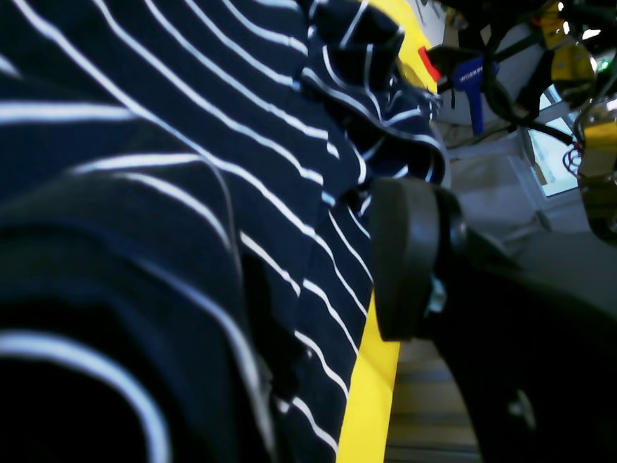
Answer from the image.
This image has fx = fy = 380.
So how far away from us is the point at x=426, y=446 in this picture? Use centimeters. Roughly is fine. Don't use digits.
twenty-six centimetres

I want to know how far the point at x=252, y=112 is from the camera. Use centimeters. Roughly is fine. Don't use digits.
nineteen centimetres

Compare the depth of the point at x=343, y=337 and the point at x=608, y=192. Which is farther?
the point at x=608, y=192

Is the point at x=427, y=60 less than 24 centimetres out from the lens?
nope

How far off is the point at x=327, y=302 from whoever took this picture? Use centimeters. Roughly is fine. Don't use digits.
twenty centimetres

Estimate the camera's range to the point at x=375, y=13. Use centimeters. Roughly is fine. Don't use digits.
twenty-three centimetres

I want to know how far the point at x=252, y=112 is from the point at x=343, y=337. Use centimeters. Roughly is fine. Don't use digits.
thirteen centimetres

